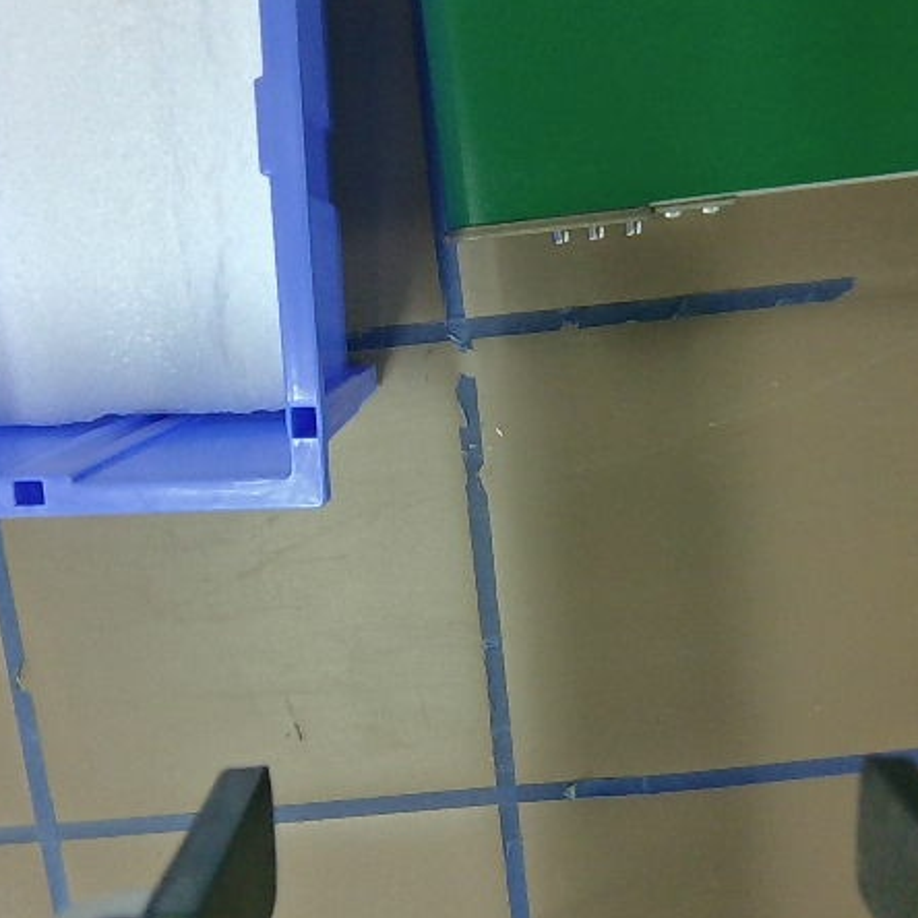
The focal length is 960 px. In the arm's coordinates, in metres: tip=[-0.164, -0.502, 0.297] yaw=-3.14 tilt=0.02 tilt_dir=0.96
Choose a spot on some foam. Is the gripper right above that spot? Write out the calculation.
Foam: at (89, 67)
Going straight down, the gripper lands at: (520, 482)
Error right in the picture ≈ -0.175 m
Error up in the picture ≈ 0.183 m
Picture right, in the arm's axes = (cos(yaw), sin(yaw)) = (cos(-3.14), sin(-3.14)) = (-1.000, -0.002)
Picture up, in the arm's axes = (-sin(yaw), cos(yaw)) = (0.002, -1.000)
Move = error right × picture right + error up × picture up = -0.175 × (-1.000, -0.002) + 0.183 × (0.002, -1.000) = (0.175, -0.183) m
Target = tip + move = (-0.164, -0.502) + (0.175, -0.183) = (0.011, -0.685) m
Length of the move = √(0.175² + (-0.183)²) = 0.253 m
Lined up (within 0.02 m)? 0.253 ≥ 0.02, so no
